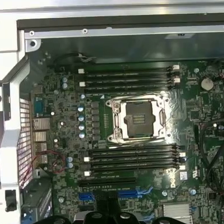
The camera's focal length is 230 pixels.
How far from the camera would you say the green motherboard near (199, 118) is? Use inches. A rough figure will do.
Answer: About 15 inches.
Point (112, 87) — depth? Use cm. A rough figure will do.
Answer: About 36 centimeters.
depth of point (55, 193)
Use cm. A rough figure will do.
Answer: About 35 centimeters.
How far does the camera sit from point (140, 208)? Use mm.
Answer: About 363 millimeters.
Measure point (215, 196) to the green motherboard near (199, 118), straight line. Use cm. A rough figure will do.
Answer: About 13 centimeters.
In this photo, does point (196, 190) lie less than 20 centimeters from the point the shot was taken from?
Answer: No.
